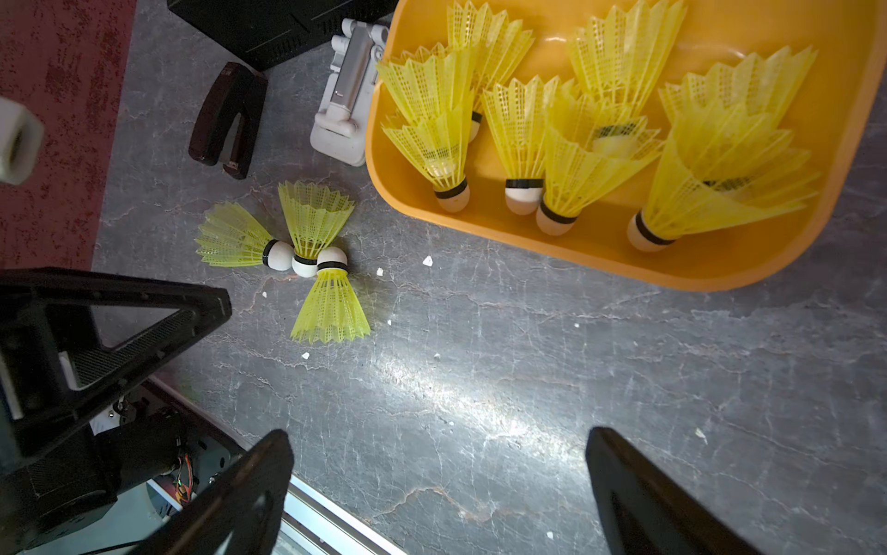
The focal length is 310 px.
Input: right or left: where does the orange storage box seen at (762, 245) have to go to get to the stapler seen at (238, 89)?
1) right
2) left
Output: 2
Input: What direction should the gripper shift laterally to get farther from the shuttlecock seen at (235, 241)?
1) left
2) right
Output: 2
Input: Does the orange storage box seen at (762, 245) need to move down or up in the image so that it reaches the stapler?
1) up
2) down
Output: 1
Input: Measured from the shuttlecock, is the stapler up or down in the camera frame?
1) up
2) down
Output: 1
Input: Does sliding the orange storage box seen at (762, 245) across to the stapler bring it closer to the camera or take it farther from the camera?
1) closer
2) farther
Output: 2
Input: Would you say the orange storage box seen at (762, 245) is closer to the viewer than the shuttlecock, or farther from the viewer?
1) farther
2) closer
Output: 2
